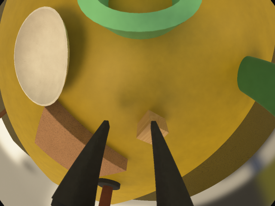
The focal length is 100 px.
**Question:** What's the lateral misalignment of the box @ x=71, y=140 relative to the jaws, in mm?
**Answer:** 104 millimetres to the left, more or less.

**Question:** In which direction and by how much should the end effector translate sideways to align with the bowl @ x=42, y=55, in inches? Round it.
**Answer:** Close to 6 inches to the left.

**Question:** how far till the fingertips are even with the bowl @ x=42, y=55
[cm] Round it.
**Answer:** About 4 centimetres, forward only.

